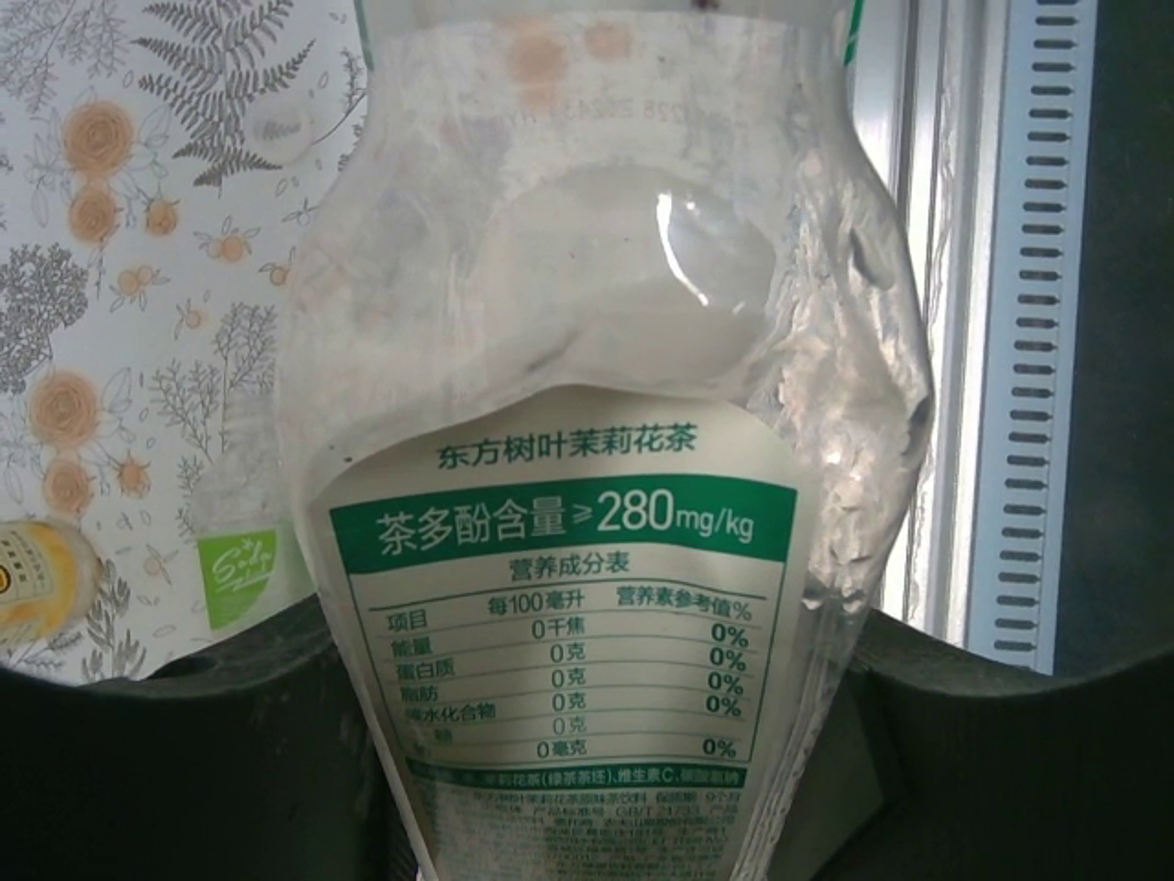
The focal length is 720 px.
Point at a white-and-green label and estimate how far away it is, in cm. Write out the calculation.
Location: (569, 568)
Opposite edges: (353, 635), (789, 635)
Span in pixels = 789 - 353 = 436 px
Actual span ≈ 4.2 cm
Distance from the camera = focal length × actual span / span in pixels = 720 × 4.2 / 436 = 6.9 cm
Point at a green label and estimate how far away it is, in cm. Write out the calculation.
Location: (239, 564)
Opposite edges: (236, 534), (246, 612)
Span in pixels = √((246 - 236)² + (612 - 534)²) = 79 px
Actual span ≈ 3.4 cm
Distance from the camera = focal length × actual span / span in pixels = 720 × 3.4 / 79 = 31.0 cm
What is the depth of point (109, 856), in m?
0.045
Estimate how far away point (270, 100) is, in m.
0.375
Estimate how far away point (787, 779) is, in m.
0.082
